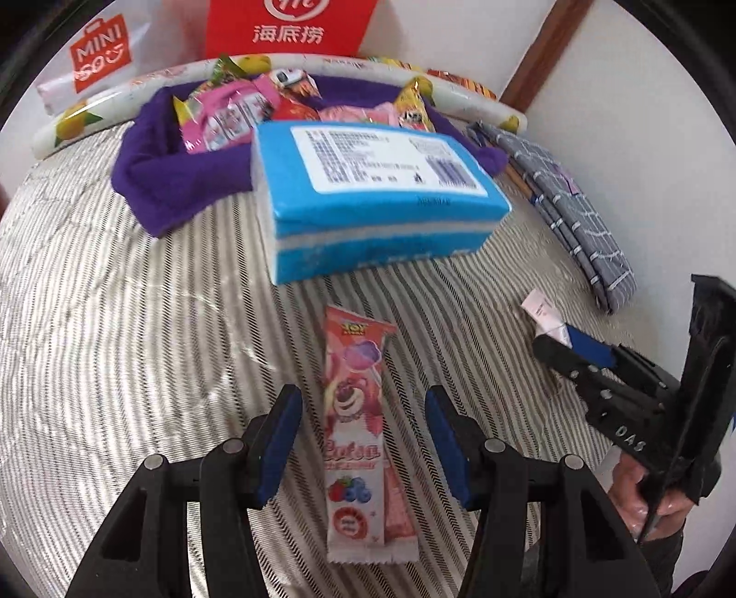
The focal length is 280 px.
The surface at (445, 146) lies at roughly 0.169m from the camera.
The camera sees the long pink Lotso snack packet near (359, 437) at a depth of 0.101m.
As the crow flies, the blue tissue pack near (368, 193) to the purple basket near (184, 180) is 0.118m.
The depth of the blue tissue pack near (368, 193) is 0.121m.
